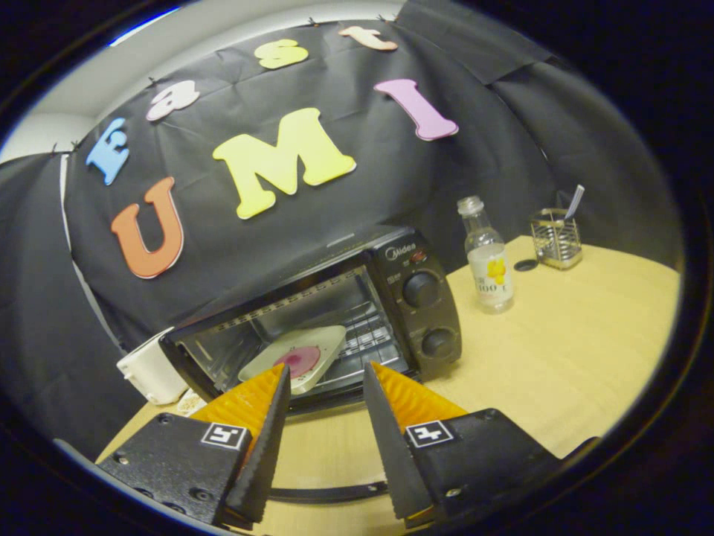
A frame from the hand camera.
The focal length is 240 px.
**What's the z-distance of the point at (375, 350) from the camera? [cm]**
31.7

**Is the point at (190, 356) farther from the camera than the point at (301, 210)?**
no

**Distance from camera to the point at (129, 252): does it exceed 28 cm?**
yes

**How far off is the point at (270, 335) from whoever took this picture? [cm]**
44.5

**Is the point at (501, 182) at less than 100 cm from the camera?**
yes

**Compute the depth of the point at (195, 272) in camera coordinates. [cm]**
56.2

